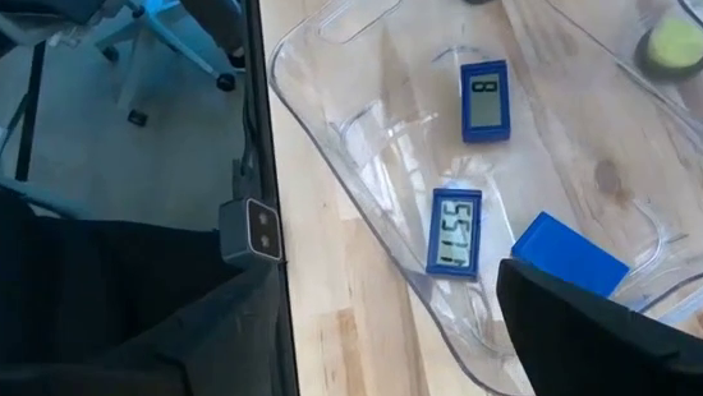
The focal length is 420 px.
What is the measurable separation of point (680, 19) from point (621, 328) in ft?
1.013

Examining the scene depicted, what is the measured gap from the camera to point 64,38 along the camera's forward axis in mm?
1287

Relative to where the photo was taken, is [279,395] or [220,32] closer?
[279,395]

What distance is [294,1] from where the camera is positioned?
42.8cm

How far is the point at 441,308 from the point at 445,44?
0.223 meters

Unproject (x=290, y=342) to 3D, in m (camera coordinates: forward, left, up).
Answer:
(0.315, 0.046, -0.111)

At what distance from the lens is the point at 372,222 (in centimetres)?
32.6

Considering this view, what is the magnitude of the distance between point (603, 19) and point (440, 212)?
205 mm

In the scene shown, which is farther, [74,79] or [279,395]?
[74,79]

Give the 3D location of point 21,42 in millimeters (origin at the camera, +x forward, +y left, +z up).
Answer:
(1312, 1043, 490)

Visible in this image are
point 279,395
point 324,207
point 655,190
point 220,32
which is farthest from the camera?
point 220,32

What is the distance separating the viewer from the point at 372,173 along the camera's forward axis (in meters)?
0.340

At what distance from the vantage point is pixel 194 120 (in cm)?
148.9

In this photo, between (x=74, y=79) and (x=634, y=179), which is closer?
(x=634, y=179)

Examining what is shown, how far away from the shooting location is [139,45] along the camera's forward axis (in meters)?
1.619

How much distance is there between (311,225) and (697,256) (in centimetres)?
26.6

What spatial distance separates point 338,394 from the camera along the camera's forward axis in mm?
293

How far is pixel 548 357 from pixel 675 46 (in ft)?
0.986

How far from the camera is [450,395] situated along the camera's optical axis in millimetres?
271

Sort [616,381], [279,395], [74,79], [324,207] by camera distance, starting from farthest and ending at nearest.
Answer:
[74,79], [324,207], [279,395], [616,381]

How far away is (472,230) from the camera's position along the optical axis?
0.284m

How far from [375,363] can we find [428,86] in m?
0.225

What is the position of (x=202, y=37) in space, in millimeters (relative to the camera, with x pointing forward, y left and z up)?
(1604, 573, 618)
